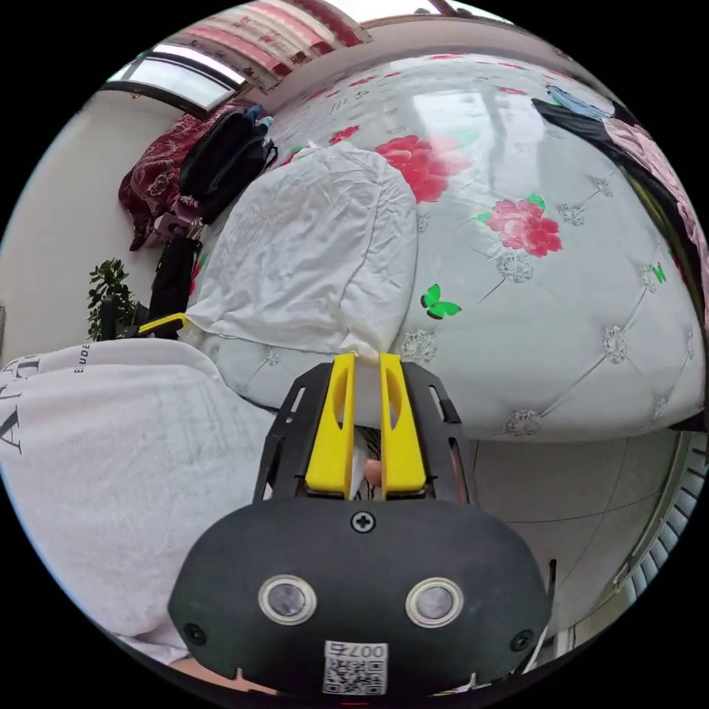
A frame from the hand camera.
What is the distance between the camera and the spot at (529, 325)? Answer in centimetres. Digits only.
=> 13.7
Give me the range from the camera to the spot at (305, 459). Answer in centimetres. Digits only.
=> 6.5
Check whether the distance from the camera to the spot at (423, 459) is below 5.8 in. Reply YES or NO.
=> YES
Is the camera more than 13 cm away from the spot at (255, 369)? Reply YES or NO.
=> YES
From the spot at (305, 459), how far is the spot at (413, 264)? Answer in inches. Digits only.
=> 7.9
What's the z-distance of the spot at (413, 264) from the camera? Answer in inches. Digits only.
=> 7.6
